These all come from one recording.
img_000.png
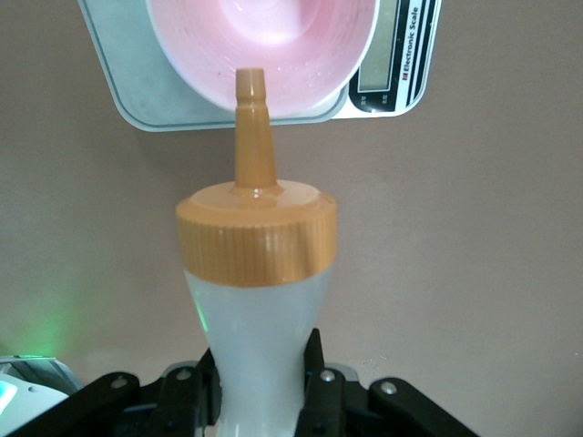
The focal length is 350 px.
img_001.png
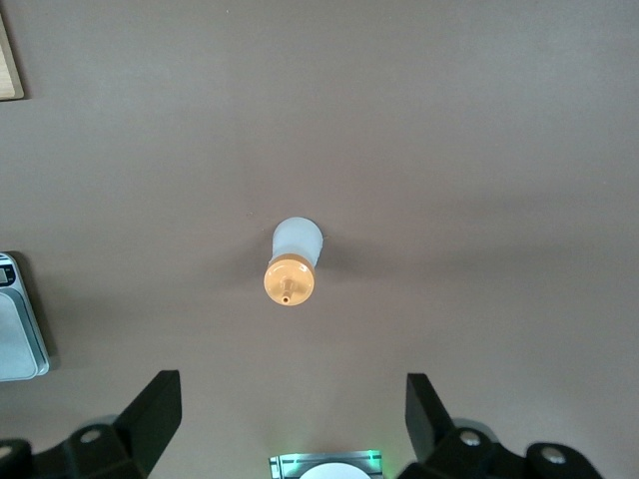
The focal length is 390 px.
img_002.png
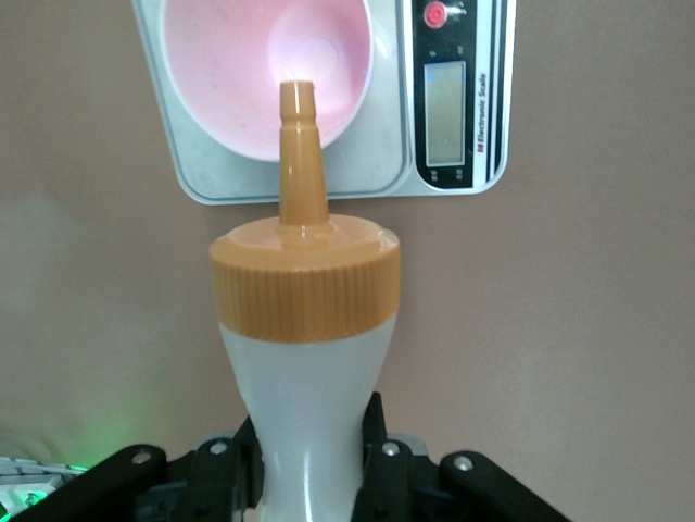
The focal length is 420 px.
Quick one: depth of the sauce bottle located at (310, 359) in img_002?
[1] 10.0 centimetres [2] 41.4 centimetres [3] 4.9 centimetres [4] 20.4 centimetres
1
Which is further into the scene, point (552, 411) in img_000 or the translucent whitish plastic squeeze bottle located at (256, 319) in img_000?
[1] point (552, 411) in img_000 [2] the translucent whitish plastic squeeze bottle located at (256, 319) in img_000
1
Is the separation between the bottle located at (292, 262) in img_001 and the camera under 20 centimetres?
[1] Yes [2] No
2
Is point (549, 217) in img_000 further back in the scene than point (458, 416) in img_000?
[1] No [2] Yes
1
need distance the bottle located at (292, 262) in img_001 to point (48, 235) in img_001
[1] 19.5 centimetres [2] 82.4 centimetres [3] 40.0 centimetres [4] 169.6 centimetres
3
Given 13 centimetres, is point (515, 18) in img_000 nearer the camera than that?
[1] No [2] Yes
1
